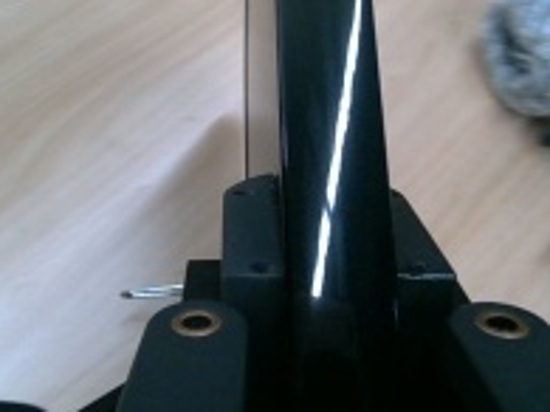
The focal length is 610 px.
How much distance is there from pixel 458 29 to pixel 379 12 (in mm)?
67

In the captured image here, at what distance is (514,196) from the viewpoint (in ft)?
1.519

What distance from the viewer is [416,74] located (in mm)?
479

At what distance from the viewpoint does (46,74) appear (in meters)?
0.411

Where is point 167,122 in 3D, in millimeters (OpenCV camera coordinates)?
(-74, -57, 419)

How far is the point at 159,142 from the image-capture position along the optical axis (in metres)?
0.413

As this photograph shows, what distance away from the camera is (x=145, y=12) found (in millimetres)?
443

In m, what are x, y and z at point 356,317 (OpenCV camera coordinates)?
(0.010, 0.014, 0.077)

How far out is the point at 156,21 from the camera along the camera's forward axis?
0.444m

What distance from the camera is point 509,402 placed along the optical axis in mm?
64

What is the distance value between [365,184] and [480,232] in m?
0.390

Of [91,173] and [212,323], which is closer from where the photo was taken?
[212,323]

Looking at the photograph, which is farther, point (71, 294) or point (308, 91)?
point (71, 294)

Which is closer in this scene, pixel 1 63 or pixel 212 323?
pixel 212 323

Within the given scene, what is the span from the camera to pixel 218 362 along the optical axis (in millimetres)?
69

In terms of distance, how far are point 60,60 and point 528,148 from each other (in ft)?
1.155

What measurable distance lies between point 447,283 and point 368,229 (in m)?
0.014

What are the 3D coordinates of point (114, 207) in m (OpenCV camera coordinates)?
(-0.104, 0.001, 0.392)

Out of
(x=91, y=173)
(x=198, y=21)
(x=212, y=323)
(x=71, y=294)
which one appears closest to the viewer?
(x=212, y=323)

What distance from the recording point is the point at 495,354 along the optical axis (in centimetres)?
7.1

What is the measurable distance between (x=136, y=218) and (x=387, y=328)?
0.331 m

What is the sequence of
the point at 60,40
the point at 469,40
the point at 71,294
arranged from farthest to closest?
the point at 469,40
the point at 60,40
the point at 71,294

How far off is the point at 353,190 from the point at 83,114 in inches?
14.18
